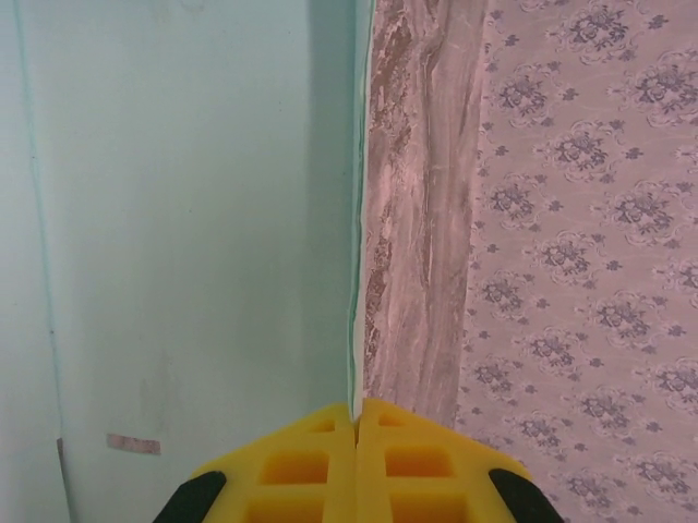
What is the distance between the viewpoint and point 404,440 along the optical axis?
0.072 m

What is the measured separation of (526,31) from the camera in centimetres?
44.5

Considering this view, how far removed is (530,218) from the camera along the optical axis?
48.7 cm

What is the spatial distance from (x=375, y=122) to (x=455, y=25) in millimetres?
156

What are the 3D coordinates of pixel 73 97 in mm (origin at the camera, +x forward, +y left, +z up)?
(102, 67, 40)

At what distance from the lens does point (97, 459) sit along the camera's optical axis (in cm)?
12.1

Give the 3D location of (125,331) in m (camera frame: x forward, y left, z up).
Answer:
(0.118, 0.062, -0.019)

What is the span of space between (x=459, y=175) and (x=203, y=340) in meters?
0.363

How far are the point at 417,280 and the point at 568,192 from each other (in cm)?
21.1

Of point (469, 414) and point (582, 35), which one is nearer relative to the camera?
point (582, 35)

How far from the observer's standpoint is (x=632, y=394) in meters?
0.470

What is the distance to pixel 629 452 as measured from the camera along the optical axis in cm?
48.6

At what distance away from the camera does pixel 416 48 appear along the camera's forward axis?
1.054ft

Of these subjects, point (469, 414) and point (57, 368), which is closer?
point (57, 368)

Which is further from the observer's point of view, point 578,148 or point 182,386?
point 578,148

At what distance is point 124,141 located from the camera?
10.8 centimetres

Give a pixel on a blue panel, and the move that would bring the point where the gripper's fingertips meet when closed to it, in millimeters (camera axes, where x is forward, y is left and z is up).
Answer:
(185, 218), offset (23, 46, 47)

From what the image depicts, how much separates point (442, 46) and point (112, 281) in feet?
1.107
